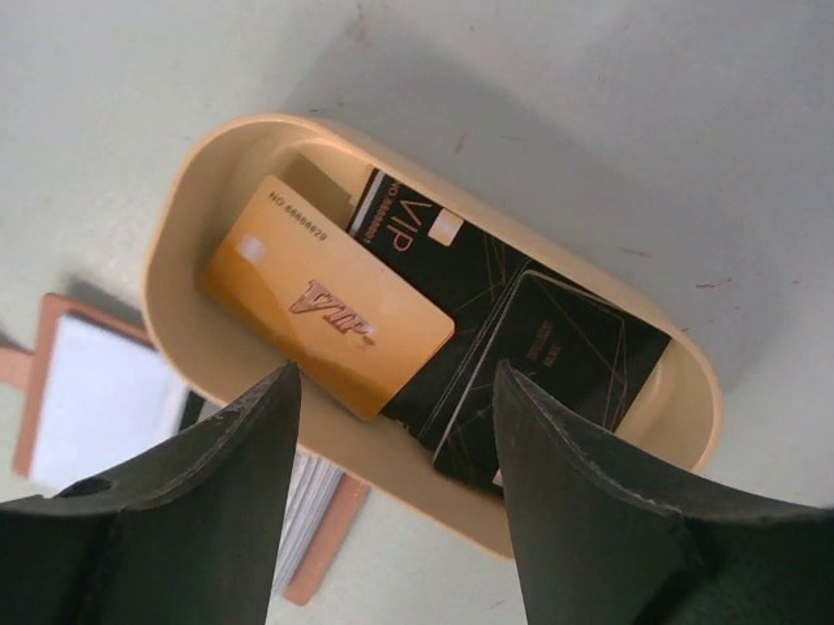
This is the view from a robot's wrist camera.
If this image were displayed normally, would the part of the beige tray at pixel (222, 358) show up on the right or left half?
=> left
If the robot was trying to centre the beige tray at pixel (222, 358), did its aim overshoot to the left?
=> no
